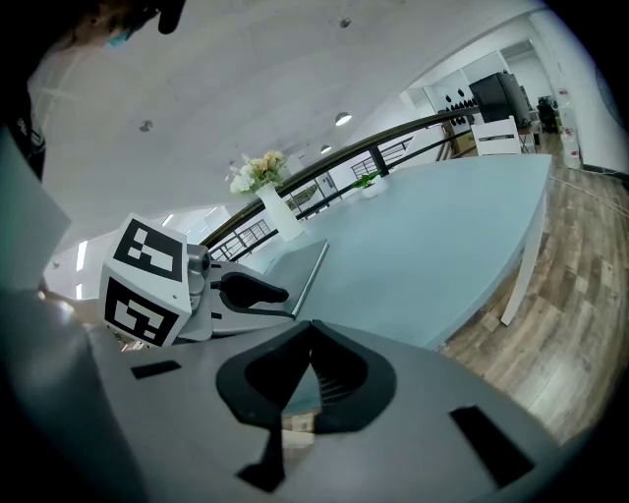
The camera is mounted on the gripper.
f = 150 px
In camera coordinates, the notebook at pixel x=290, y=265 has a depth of 33.1 centimetres.
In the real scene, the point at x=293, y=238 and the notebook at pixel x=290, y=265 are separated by 27.7 centimetres, point to point.
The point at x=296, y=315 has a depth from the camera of 19.1 centimetres.
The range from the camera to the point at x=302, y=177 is 84.9 centimetres.
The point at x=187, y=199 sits 285.6 centimetres from the camera.
